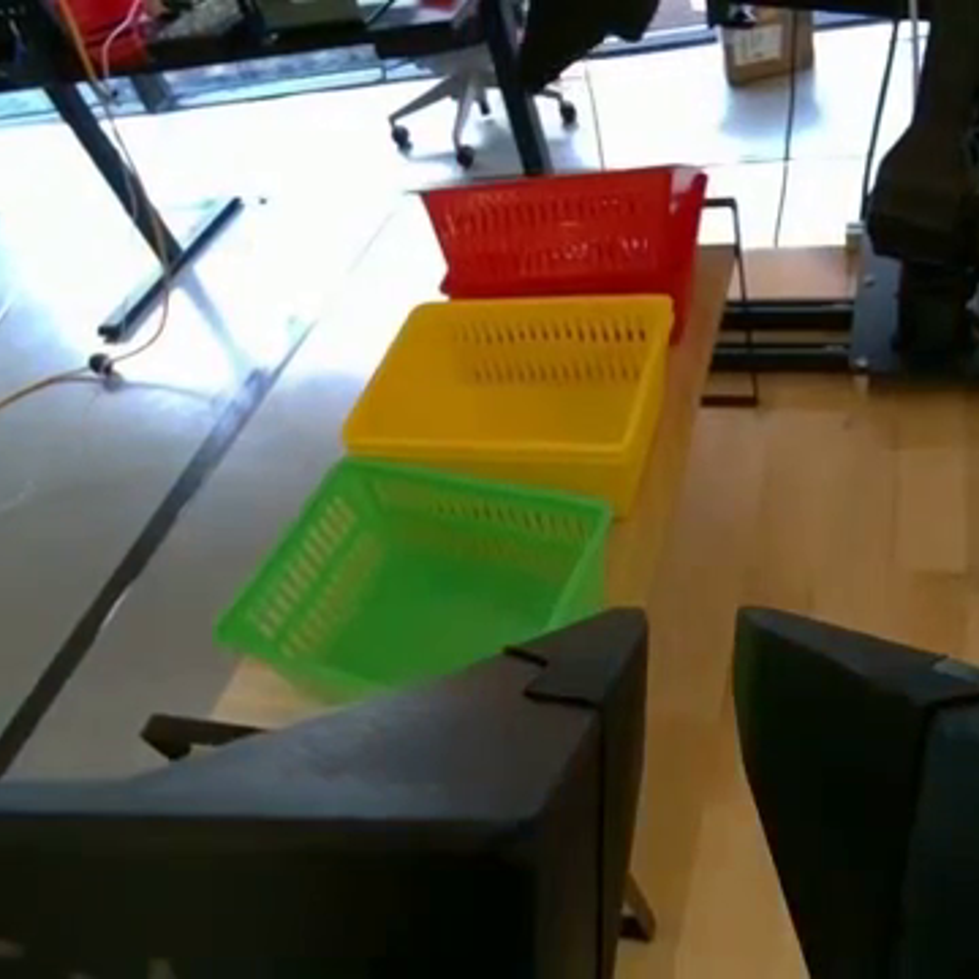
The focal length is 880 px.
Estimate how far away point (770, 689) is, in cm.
9.1
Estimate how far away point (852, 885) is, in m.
0.077
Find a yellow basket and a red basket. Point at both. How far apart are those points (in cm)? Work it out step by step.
Yellow basket: pixel (515, 390), depth: about 52.9 cm
Red basket: pixel (588, 232), depth: about 55.7 cm
Difference across the image: about 11.2 cm
Depth difference = 55.7 - 52.9 = 2.8 cm
Distance = sqrt(difference across the image^2 + depth difference^2) = sqrt(11.2^2 + 2.8^2) = 11.5 cm
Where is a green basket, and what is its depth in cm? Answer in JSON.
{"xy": [431, 567], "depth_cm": 45.7}
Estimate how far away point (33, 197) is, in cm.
412.6
